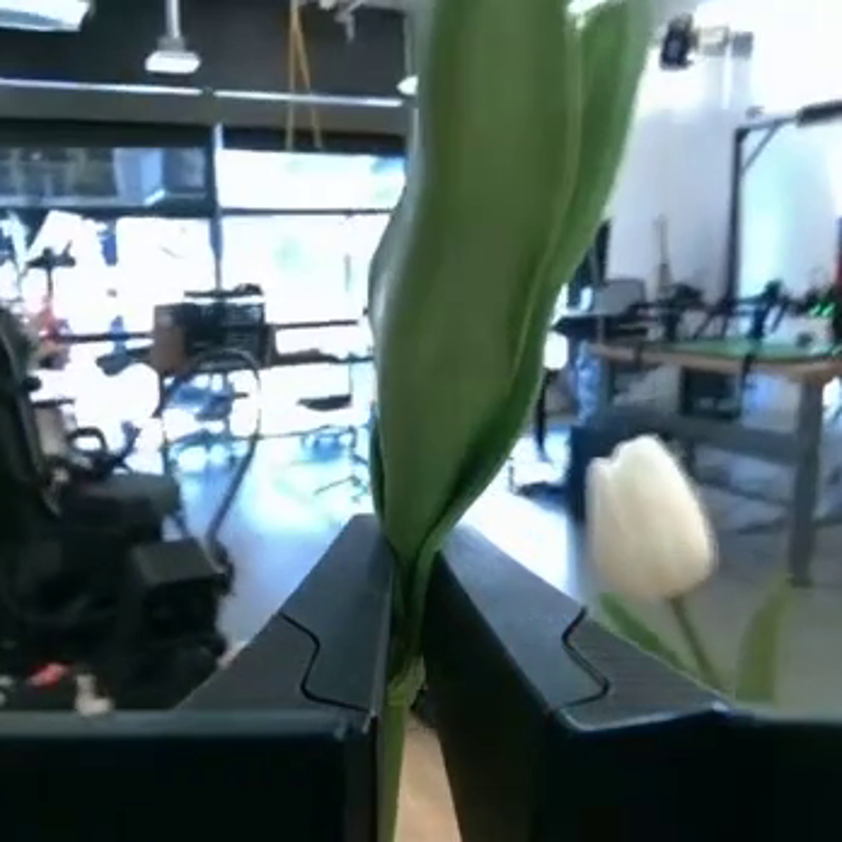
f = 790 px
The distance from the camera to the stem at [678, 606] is 0.233 m.
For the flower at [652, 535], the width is 0.032 m.
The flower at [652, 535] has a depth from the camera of 0.222 m.
